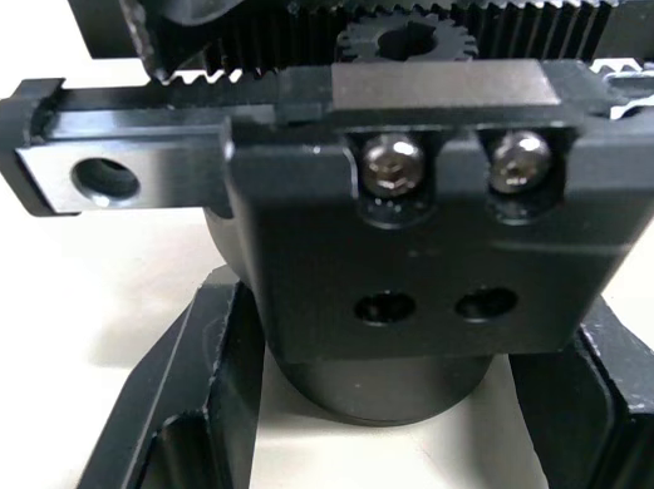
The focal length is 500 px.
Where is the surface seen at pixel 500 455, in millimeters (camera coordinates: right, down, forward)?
(30, 37, 85)

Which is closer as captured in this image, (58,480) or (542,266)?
(542,266)

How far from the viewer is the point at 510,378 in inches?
3.70

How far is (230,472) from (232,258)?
28 millimetres

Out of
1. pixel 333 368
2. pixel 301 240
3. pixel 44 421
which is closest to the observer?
pixel 301 240

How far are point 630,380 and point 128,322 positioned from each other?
0.091m

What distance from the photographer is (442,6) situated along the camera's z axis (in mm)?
61

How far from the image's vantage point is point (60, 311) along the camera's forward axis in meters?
0.107

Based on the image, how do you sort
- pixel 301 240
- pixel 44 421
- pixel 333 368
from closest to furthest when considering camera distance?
pixel 301 240 → pixel 333 368 → pixel 44 421

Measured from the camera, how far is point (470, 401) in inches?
3.60

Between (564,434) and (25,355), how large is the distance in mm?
100

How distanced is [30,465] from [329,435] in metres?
0.053

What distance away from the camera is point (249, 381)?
2.92 inches

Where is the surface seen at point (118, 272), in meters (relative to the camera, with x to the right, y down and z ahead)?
(-0.047, 0.006, 0.112)

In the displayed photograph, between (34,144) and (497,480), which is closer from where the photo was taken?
(34,144)

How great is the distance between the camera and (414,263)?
5.1 centimetres

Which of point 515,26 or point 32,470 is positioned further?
point 32,470

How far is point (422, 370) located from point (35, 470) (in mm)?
70

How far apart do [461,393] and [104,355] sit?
0.069 metres

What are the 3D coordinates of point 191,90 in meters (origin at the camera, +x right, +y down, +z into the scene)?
(-0.016, -0.018, 0.057)

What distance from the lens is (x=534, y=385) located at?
0.243 feet

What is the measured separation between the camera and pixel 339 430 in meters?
0.089

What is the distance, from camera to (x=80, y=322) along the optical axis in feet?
0.343
